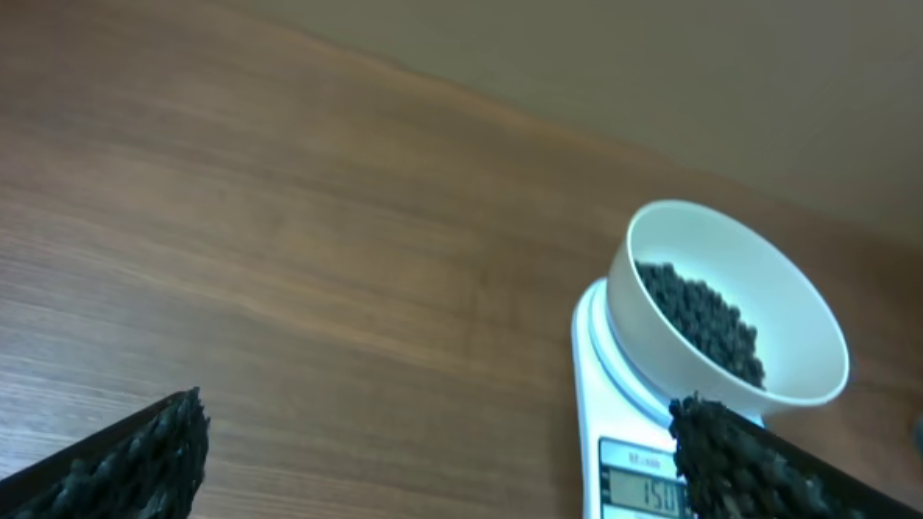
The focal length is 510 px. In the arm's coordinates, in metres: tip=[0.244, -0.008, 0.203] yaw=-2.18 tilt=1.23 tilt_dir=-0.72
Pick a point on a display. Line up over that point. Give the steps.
Display: at (658, 497)
Spot straight below the gripper: below the image
Offset right in the image ≈ 0.197 m
Offset up in the image ≈ 0.060 m
Image right, in the arm's axes = (cos(yaw), sin(yaw)) = (cos(-2.18), sin(-2.18)) = (-0.572, -0.820)
Image up, in the arm's axes = (-sin(yaw), cos(yaw)) = (0.820, -0.572)
Move = offset right × image right + offset up × image up = 0.197 × (-0.572, -0.820) + 0.060 × (0.820, -0.572) = (-0.063, -0.196) m
New position = tip + move = (0.244, -0.008) + (-0.063, -0.196) = (0.181, -0.204) m
Distance to move = √((-0.063)² + (-0.196)²) = 0.206 m
Already lined up (within 0.02 m)? 0.206 ≥ 0.02, so no
